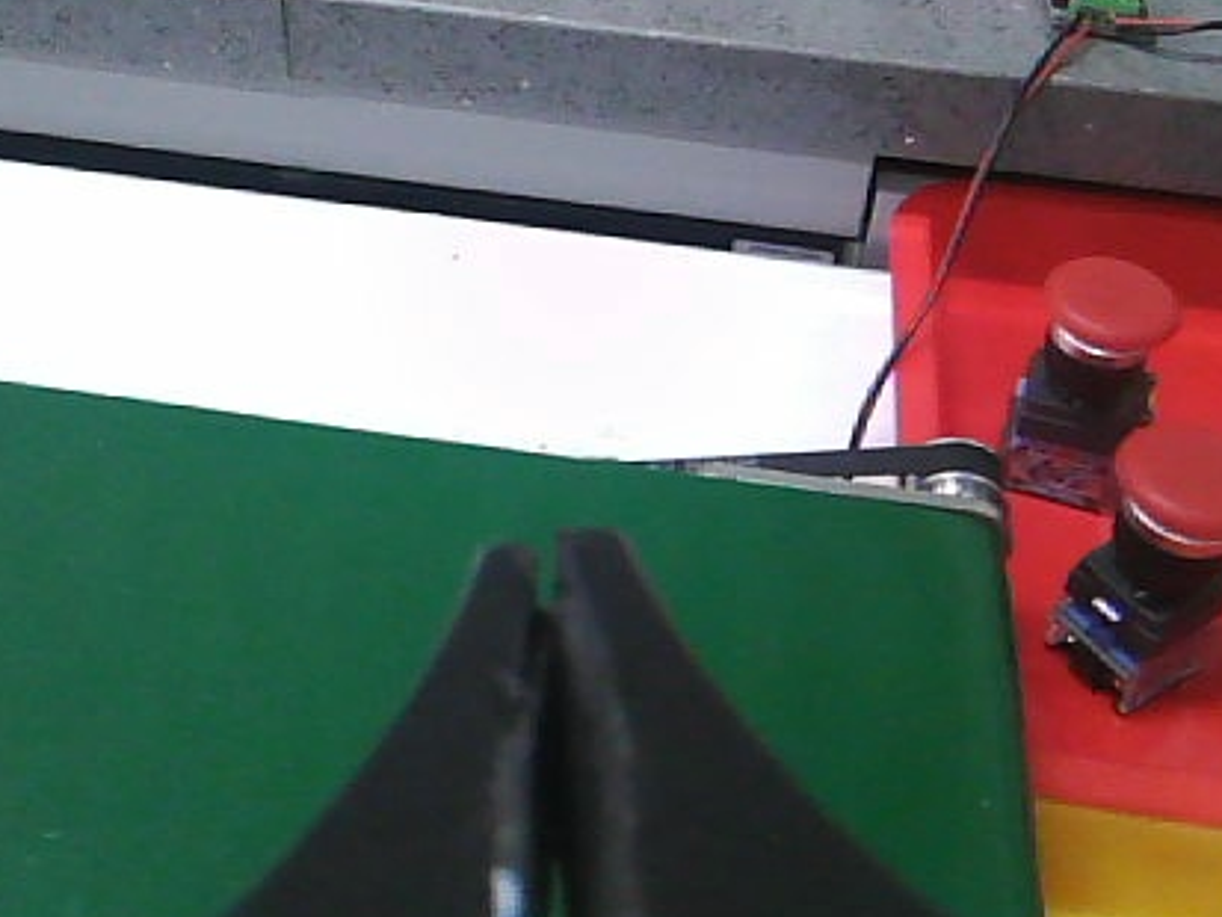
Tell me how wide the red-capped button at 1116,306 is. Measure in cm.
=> 4 cm
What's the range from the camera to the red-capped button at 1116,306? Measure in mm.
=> 419 mm
